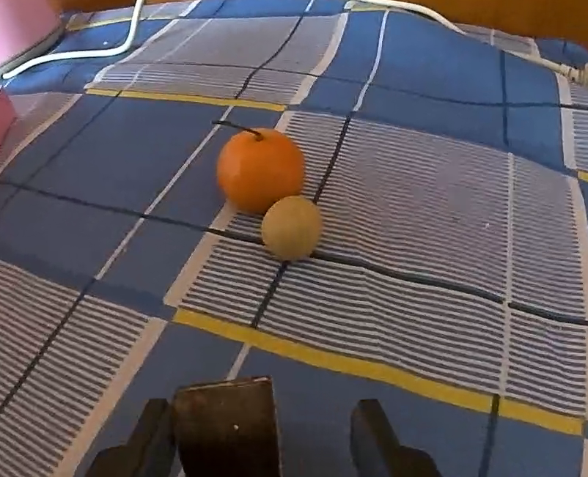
Point column 5, row 458 — depth? Answer: Depth: 12.6cm.
Can you estimate how far point column 297, row 126 is from point column 270, row 92? Answer: 4.6cm
From where the camera sits, does point column 261, row 53 lie nearer than point column 305, row 147? Yes or no? Answer: No
does point column 270, row 92 sit closer to the lens than point column 340, row 393 does
Yes or no? Answer: No
